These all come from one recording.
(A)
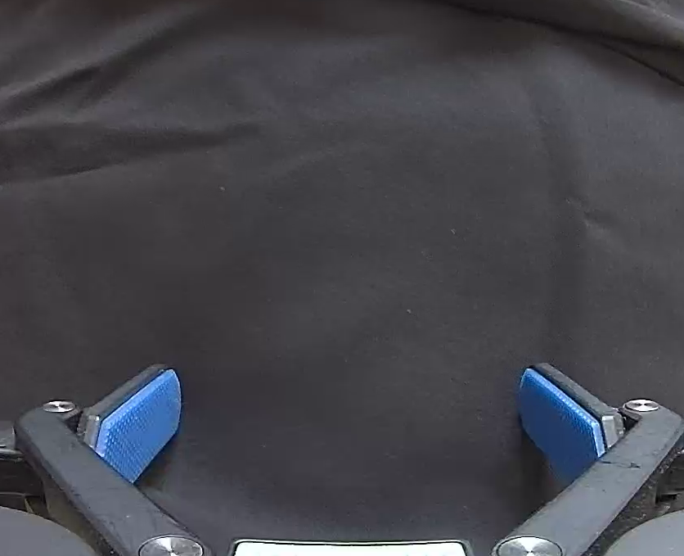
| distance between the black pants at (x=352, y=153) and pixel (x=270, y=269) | 4 centimeters. |
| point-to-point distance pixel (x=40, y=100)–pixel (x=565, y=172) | 17 centimeters. |
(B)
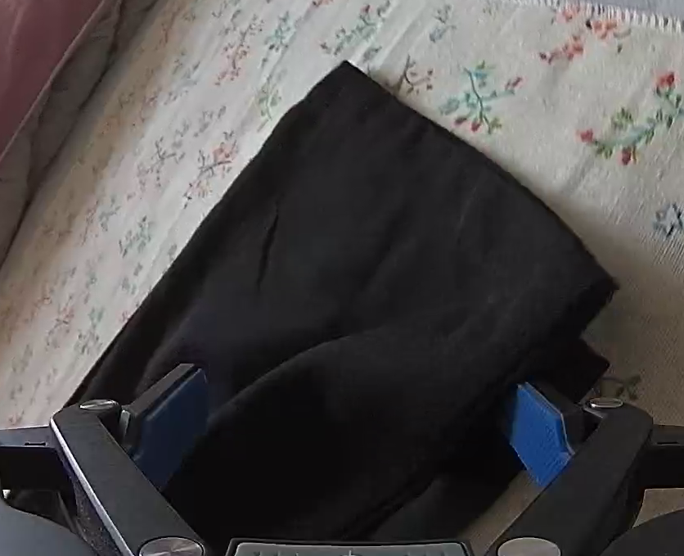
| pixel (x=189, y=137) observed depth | 41 centimeters. |
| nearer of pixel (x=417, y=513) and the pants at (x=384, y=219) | Pixel (x=417, y=513). |
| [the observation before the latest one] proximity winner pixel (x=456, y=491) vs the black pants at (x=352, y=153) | Pixel (x=456, y=491). |
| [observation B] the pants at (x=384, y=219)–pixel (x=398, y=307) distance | 4 centimeters. |
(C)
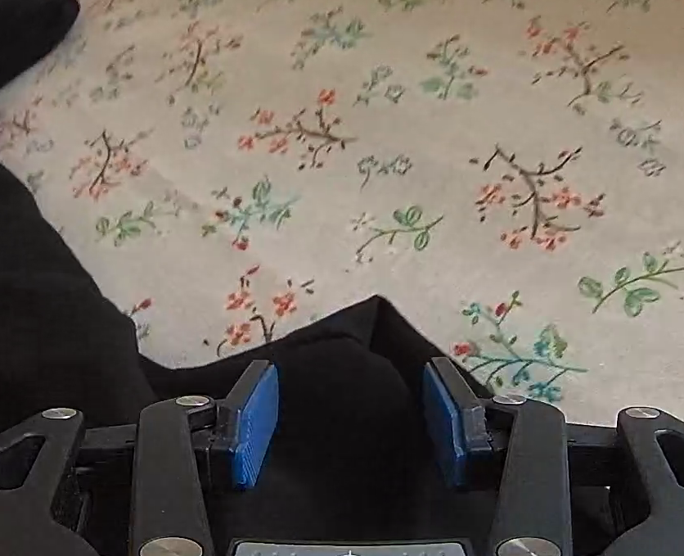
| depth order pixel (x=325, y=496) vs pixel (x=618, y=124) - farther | Pixel (x=618, y=124). |
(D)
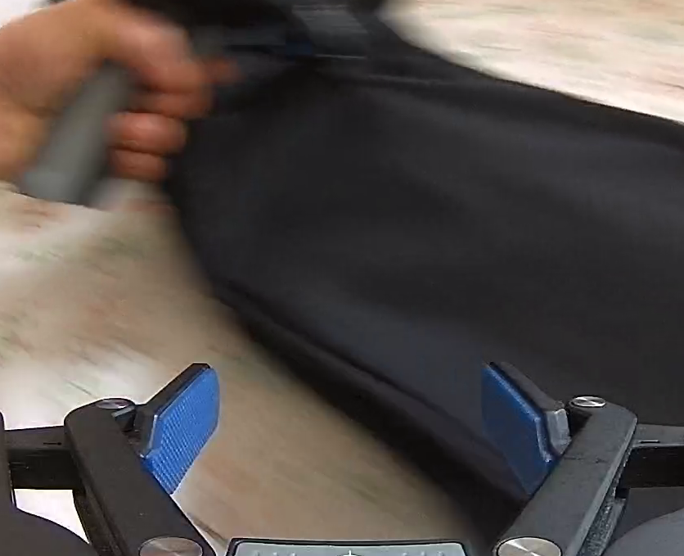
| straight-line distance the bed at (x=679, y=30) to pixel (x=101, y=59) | 43 centimeters. |
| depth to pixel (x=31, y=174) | 22 centimeters. |
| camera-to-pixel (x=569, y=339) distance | 21 centimeters. |
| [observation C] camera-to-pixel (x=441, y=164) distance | 23 centimeters. |
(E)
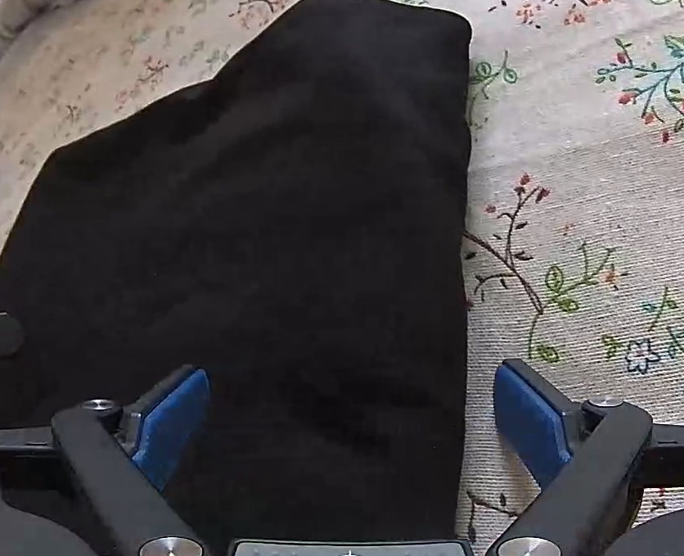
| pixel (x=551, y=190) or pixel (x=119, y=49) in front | Pixel (x=551, y=190). |
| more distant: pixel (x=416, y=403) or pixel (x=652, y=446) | Pixel (x=416, y=403). |
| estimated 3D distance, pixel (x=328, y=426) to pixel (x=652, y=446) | 9 centimeters. |
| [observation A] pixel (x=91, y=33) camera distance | 20 centimeters. |
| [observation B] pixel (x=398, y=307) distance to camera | 19 centimeters. |
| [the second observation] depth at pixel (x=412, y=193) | 21 centimeters. |
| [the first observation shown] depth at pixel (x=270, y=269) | 16 centimeters. |
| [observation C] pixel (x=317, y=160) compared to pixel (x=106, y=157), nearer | Pixel (x=317, y=160). |
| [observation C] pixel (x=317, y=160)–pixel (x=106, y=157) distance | 12 centimeters. |
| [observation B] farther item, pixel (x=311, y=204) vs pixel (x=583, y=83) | Pixel (x=311, y=204). |
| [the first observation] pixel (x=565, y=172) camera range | 18 centimeters. |
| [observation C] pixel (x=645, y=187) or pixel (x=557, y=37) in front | Pixel (x=645, y=187). |
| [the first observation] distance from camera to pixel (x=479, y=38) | 21 centimeters. |
